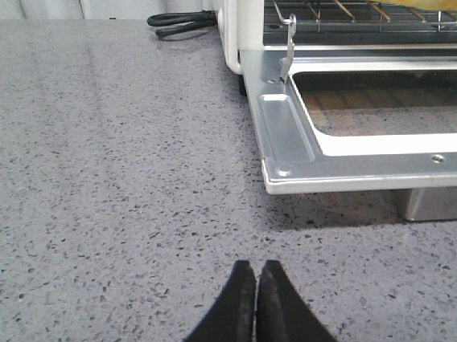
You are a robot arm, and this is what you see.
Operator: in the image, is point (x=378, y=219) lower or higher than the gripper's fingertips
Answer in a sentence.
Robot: In the image, point (x=378, y=219) appears higher than the gripper's fingertips.
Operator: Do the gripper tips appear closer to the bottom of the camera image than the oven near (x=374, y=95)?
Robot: Yes.
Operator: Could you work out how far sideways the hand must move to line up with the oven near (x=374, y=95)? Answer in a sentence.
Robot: The left/right displacement of the oven near (x=374, y=95) relative to the tool tip is 0.101 m right.
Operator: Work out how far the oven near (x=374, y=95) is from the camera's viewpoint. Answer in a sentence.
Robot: The oven near (x=374, y=95) has a depth from the camera of 0.334 m.
